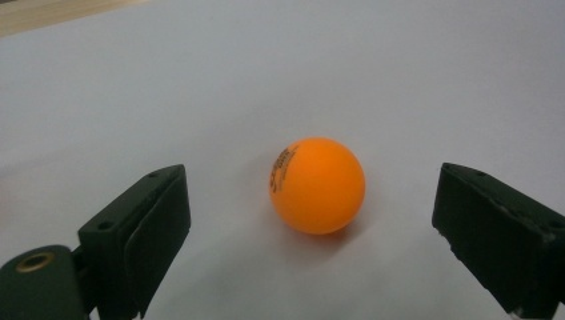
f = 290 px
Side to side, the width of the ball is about 3.7 cm.
